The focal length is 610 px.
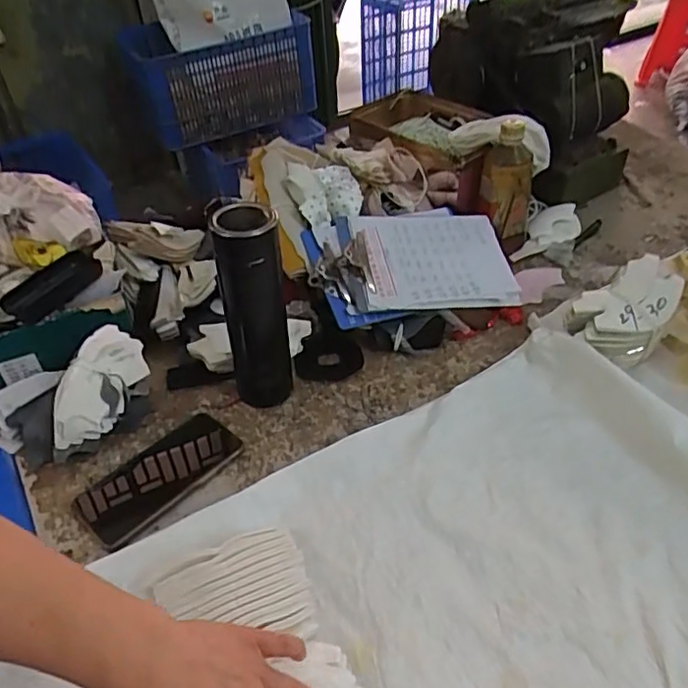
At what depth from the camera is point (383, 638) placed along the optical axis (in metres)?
0.49

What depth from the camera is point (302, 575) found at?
0.52 meters

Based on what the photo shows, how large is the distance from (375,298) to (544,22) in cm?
60.1

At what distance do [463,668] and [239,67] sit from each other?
2.35 m

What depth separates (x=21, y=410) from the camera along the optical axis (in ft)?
2.08

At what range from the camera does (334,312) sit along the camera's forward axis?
746 millimetres

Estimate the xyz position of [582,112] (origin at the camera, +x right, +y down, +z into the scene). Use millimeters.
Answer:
(373, -362, 948)

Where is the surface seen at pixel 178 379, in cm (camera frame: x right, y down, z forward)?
(-20.0, 4.3, 73.0)

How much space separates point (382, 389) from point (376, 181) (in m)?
0.31

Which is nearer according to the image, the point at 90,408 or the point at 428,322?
the point at 90,408

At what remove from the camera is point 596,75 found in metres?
0.94

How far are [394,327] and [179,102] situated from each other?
2052 mm

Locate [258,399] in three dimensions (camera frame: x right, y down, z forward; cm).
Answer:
(-9.9, 6.4, 69.5)

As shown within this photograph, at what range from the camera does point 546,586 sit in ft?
1.72

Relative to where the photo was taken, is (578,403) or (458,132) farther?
(458,132)

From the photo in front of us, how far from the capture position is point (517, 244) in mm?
897

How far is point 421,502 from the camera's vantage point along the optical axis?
57.9 centimetres

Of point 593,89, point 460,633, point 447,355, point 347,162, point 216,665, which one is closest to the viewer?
point 216,665

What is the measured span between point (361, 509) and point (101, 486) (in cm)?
26.5

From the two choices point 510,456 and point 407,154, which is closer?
point 510,456

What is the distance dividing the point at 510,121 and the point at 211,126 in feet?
5.84

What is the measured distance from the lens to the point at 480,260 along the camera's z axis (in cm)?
81.6

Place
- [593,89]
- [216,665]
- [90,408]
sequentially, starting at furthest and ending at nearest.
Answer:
[593,89] → [90,408] → [216,665]
